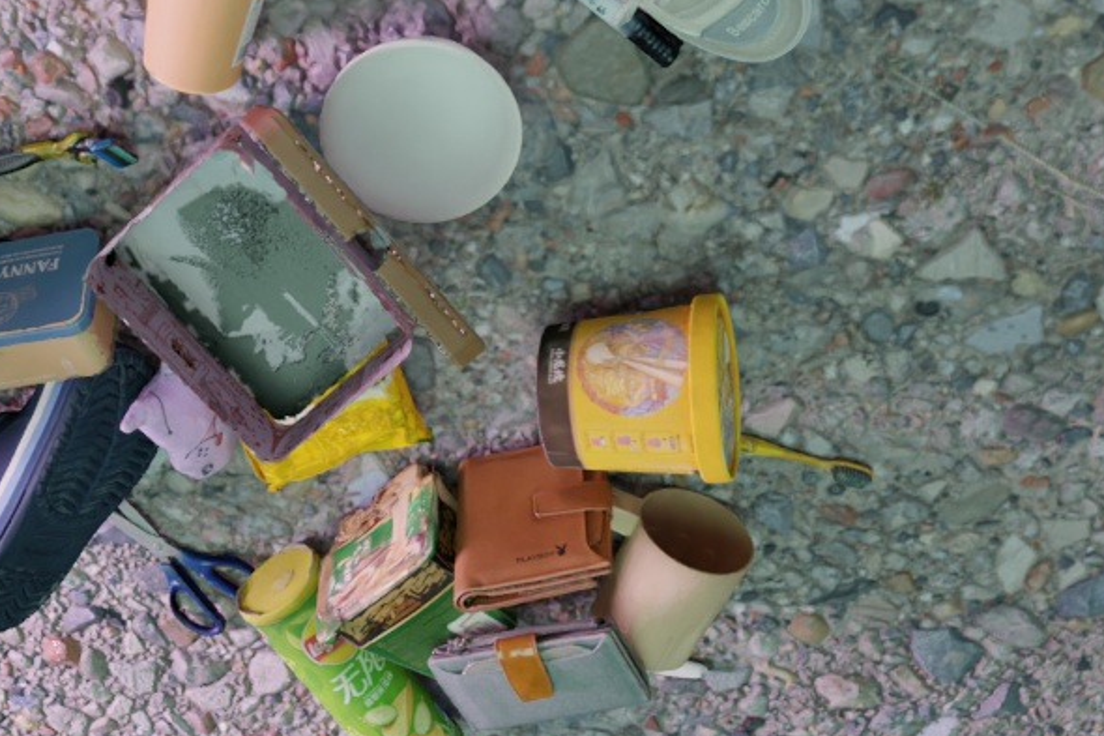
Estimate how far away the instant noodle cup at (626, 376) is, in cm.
109.1
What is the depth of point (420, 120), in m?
0.99
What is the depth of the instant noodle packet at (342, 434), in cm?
116.6
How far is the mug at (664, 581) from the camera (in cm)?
119.5
